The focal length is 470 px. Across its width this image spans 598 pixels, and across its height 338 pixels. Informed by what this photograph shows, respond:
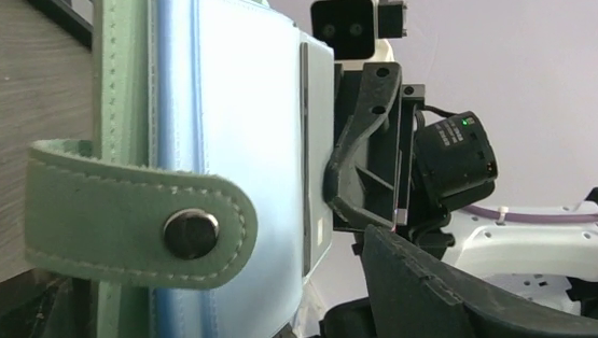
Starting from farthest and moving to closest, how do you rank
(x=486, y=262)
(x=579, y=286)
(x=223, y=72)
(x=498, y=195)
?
1. (x=498, y=195)
2. (x=579, y=286)
3. (x=486, y=262)
4. (x=223, y=72)

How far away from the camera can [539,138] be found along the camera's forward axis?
2.538 ft

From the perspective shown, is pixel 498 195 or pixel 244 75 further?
pixel 498 195

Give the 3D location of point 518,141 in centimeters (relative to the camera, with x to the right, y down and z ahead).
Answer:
(35.0, -4.4, 77.7)

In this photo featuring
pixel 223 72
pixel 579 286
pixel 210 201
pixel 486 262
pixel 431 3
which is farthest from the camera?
pixel 431 3

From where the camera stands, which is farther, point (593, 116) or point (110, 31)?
point (593, 116)

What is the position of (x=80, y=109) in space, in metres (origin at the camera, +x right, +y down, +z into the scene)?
(-0.205, -0.056, 0.418)

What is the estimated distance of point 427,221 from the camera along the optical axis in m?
0.39

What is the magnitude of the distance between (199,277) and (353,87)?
21.9cm

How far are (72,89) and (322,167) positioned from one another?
0.33 metres

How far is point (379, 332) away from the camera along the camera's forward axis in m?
0.13

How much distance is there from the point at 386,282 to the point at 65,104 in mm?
372

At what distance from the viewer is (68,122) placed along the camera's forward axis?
394 mm

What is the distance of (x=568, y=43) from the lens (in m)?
0.73

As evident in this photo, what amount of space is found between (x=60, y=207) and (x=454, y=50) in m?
0.75

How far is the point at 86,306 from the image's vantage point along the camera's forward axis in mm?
98

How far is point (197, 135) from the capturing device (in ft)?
0.33

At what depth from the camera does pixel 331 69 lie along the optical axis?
0.673ft

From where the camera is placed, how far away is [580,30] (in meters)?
0.73

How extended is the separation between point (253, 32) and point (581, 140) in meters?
0.79

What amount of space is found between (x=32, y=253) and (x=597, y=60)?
84.1 cm

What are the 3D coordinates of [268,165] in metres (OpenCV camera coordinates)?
(-0.009, -0.001, 0.130)

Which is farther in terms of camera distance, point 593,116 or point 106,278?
point 593,116
